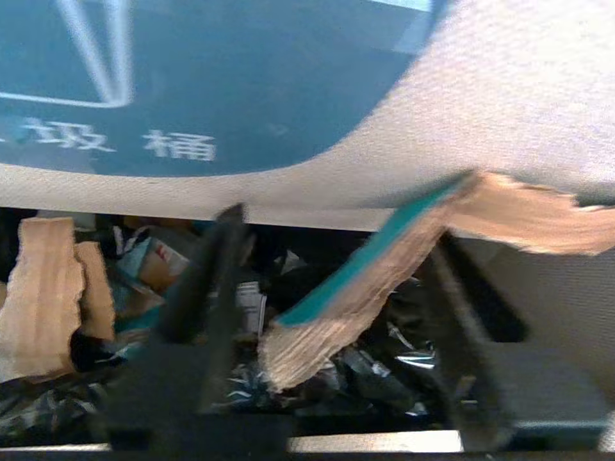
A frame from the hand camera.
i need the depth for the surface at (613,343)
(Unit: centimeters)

17.8 centimeters.

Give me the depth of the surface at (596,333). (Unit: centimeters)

18.5 centimeters.

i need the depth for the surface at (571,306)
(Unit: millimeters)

197 millimeters.

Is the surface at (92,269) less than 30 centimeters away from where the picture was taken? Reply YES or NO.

YES.

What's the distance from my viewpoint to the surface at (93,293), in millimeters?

211 millimeters.

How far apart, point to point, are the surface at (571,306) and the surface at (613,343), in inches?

0.9 inches.

